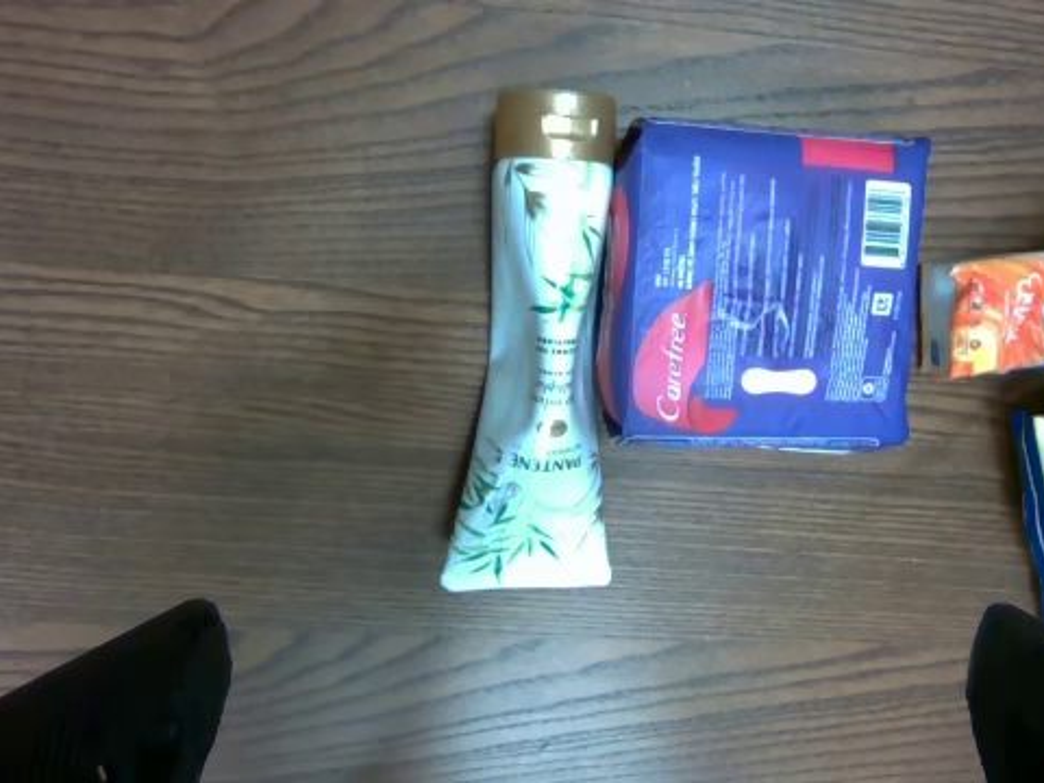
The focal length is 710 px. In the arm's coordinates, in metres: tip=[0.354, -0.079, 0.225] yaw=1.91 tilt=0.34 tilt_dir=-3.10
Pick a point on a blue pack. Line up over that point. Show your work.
Blue pack: at (757, 301)
Where the gripper would land: (536, 417)
Error right in the image ≈ 0.083 m
Error up in the image ≈ 0.047 m
Image right, in the arm's axes = (cos(yaw), sin(yaw)) = (cos(1.91), sin(1.91)) = (-0.333, 0.943)
Image up, in the arm's axes = (-sin(yaw), cos(yaw)) = (-0.943, -0.333)
Move = error right × image right + error up × image up = 0.083 × (-0.333, 0.943) + 0.047 × (-0.943, -0.333) = (-0.072, 0.063) m
New position = tip + move = (0.354, -0.079) + (-0.072, 0.063) = (0.282, -0.016) m
Length of the move = √((-0.072)² + 0.063²) = 0.096 m
Lined up before the move (within 0.02 m)? 0.096 ≥ 0.02, so no
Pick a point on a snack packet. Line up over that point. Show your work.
Snack packet: at (1005, 303)
Where the gripper would land: (536, 417)
Error right in the image ≈ 0.205 m
Error up in the image ≈ 0.048 m
Image right, in the arm's axes = (cos(yaw), sin(yaw)) = (cos(1.91), sin(1.91)) = (-0.333, 0.943)
Image up, in the arm's axes = (-sin(yaw), cos(yaw)) = (-0.943, -0.333)
Move = error right × image right + error up × image up = 0.205 × (-0.333, 0.943) + 0.048 × (-0.943, -0.333) = (-0.114, 0.177) m
New position = tip + move = (0.354, -0.079) + (-0.114, 0.177) = (0.240, 0.098) m
Length of the move = √((-0.114)² + 0.177²) = 0.211 m
Lined up before the move (within 0.02 m)? 0.211 ≥ 0.02, so no
